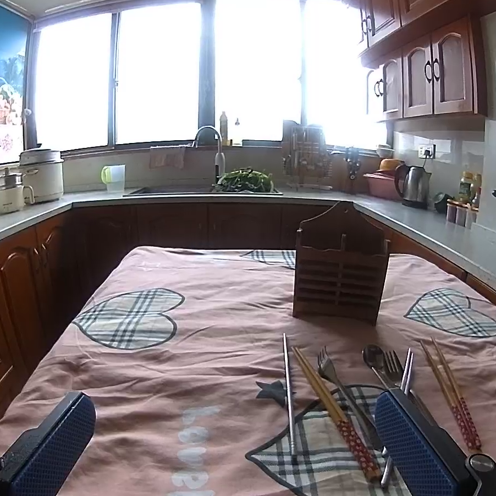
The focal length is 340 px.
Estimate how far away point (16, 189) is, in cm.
136.0
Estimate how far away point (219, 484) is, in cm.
25.0
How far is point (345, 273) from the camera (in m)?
0.502
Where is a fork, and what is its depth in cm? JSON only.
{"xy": [326, 366], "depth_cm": 40.6}
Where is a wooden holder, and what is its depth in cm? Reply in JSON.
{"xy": [342, 254], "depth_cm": 49.2}
